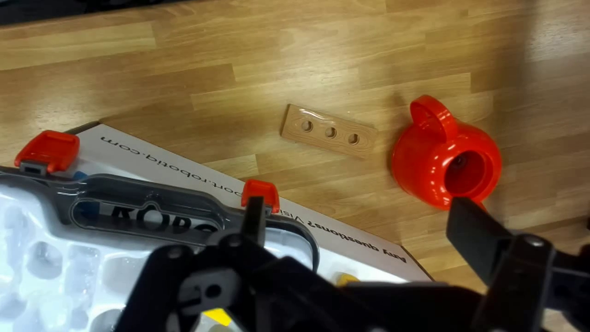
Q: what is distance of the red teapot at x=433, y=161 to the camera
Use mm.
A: 366mm or so.
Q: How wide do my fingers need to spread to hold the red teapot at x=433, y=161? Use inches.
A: About 4.7in across.
